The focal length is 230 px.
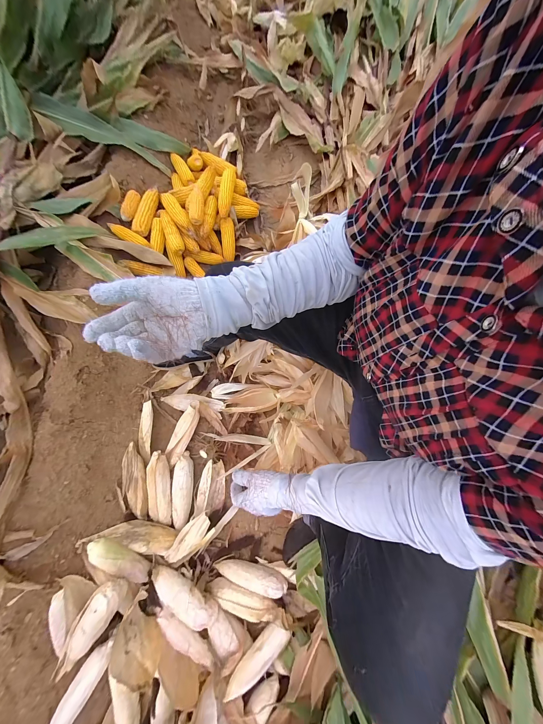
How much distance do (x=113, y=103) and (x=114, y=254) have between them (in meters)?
0.591

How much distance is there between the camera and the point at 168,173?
1.031 metres

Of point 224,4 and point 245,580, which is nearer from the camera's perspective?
point 245,580

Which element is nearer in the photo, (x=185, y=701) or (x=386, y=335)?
(x=386, y=335)

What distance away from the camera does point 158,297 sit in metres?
0.267

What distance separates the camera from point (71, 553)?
0.611 metres

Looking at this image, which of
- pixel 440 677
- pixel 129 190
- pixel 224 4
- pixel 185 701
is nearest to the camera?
pixel 440 677

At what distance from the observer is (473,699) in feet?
1.466

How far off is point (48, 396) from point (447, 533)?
93.6 cm

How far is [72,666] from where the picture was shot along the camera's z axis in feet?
1.842

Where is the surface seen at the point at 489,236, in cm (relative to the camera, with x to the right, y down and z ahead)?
(16.3, -9.4, 17.4)

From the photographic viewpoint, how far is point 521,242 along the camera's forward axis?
14.5cm

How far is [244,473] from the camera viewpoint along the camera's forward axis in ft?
1.578

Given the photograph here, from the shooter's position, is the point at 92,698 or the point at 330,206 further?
the point at 330,206

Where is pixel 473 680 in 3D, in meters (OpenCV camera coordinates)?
(0.399, 0.627, 0.458)

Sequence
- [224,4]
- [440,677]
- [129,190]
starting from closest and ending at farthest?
[440,677]
[129,190]
[224,4]

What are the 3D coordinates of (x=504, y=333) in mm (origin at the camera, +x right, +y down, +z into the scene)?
(179, -22, 178)

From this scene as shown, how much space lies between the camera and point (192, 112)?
43.37 inches

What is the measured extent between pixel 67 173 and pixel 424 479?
136.7cm

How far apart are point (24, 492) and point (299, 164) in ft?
5.353

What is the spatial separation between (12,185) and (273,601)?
1.433 m

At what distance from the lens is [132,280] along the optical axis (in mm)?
268

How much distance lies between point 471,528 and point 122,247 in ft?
3.543
